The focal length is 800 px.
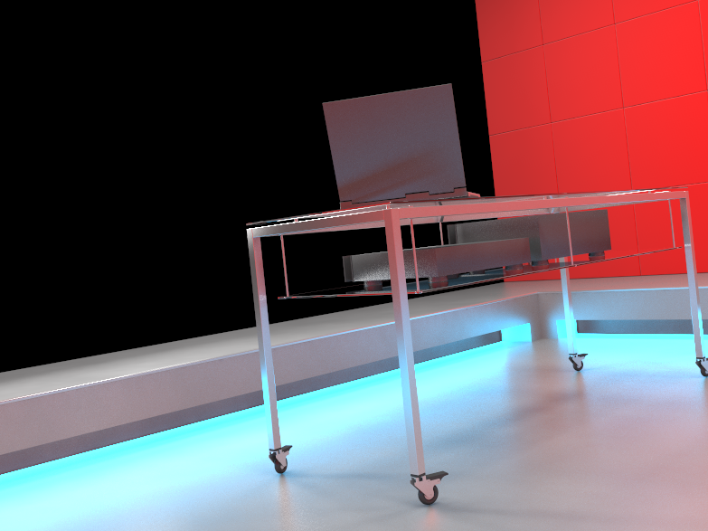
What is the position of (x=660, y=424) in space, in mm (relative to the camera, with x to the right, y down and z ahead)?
(880, 457, 2293)

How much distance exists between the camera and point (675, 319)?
3.96 metres

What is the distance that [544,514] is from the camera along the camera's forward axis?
1688mm

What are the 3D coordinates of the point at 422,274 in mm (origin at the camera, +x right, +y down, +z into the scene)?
(186, 24, 2160)

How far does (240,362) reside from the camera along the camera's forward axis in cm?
297

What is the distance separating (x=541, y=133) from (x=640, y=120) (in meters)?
0.68

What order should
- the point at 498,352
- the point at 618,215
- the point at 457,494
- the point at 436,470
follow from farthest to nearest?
the point at 618,215, the point at 498,352, the point at 436,470, the point at 457,494

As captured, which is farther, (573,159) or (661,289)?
(573,159)

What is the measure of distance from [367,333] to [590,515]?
1.83 meters

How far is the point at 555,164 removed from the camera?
16.6 ft

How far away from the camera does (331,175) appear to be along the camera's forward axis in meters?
4.40

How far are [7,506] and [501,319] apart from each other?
2.53 metres

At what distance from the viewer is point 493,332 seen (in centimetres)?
434

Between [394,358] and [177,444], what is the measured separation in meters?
1.35

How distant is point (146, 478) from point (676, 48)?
3665 mm

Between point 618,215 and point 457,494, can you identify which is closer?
point 457,494

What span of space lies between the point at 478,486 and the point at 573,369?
4.96 feet

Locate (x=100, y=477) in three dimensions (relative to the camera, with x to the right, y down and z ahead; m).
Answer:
(-0.74, 0.62, 2.40)

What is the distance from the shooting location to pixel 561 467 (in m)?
2.00

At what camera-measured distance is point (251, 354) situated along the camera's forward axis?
300 cm

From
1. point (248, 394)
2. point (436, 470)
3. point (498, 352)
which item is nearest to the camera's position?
point (436, 470)

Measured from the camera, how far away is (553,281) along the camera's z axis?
4982 mm

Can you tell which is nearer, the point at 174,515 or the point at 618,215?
the point at 174,515
